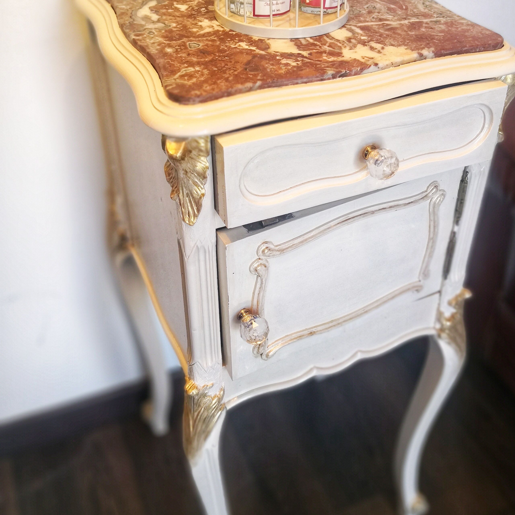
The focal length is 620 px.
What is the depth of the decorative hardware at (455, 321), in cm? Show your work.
Opposite edges: (468, 289), (461, 357)
Real size ≈ 9.2 cm
Size in pixels = √((468 - 461)² + (357 - 289)²) = 68 px
Depth = focal length × real size / size in pixels = 620 × 9.2 / 68 = 83.9 cm
